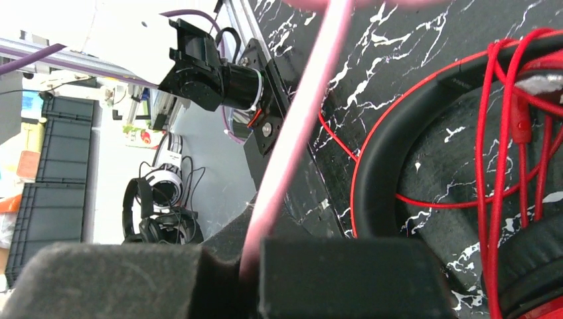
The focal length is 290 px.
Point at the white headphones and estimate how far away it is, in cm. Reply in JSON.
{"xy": [162, 177], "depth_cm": 67.4}
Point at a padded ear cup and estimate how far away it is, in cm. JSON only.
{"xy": [530, 252], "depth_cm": 10.5}
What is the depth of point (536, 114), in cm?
16.7
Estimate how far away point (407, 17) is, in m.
0.246
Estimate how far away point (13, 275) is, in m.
1.581
